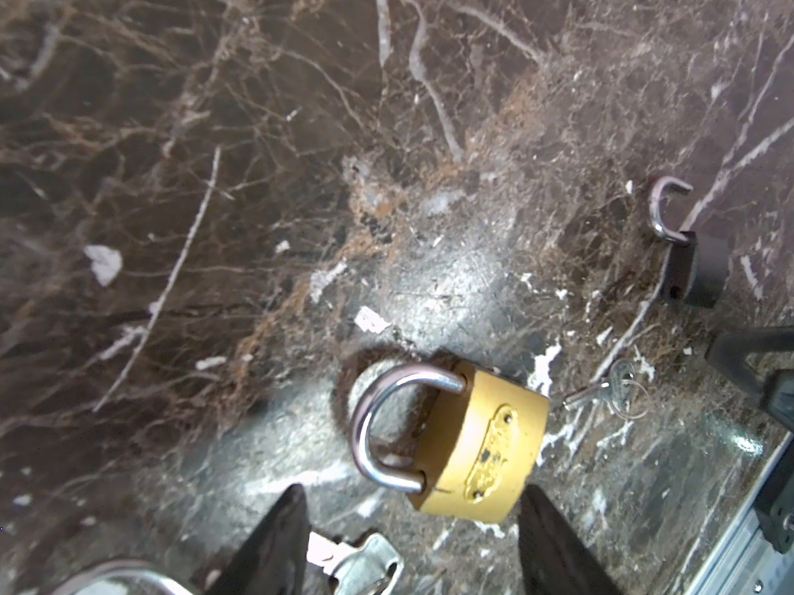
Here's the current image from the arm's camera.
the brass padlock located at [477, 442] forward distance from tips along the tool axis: 3.2 centimetres
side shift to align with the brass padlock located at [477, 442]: 2.3 centimetres to the right
